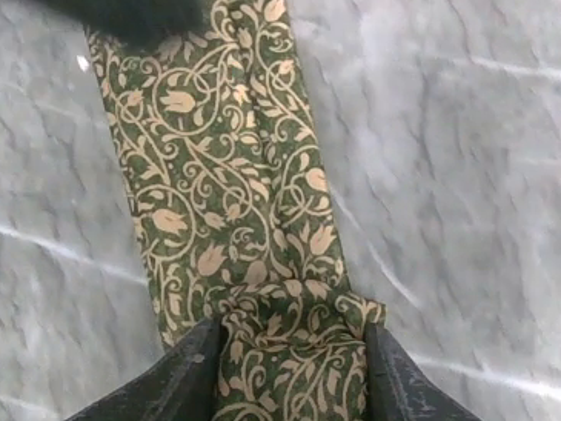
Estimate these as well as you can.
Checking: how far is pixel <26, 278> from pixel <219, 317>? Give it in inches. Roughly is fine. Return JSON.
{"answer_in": 2}

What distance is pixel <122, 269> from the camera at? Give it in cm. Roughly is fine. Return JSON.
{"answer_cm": 17}

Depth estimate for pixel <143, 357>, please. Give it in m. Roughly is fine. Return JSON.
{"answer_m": 0.17}

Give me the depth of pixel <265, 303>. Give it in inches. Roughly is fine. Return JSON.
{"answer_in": 6}

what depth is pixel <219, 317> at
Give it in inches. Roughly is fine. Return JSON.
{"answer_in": 6}

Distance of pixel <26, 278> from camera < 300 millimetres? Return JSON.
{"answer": true}

